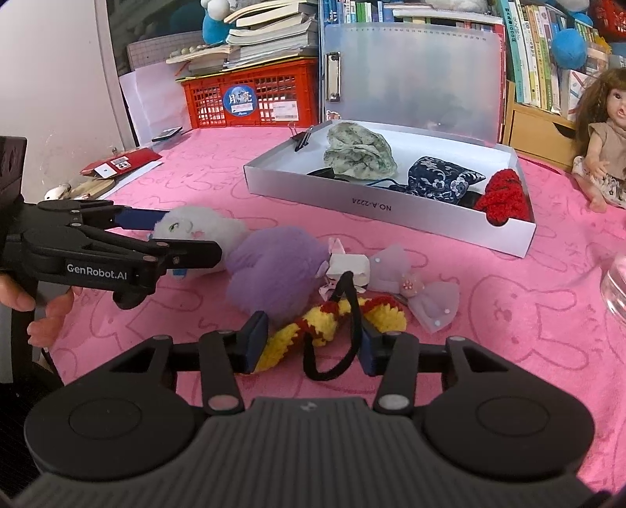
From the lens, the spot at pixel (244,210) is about 305 mm away.
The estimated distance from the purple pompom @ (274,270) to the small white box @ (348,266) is 45 mm.
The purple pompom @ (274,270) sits 176 mm from the camera.
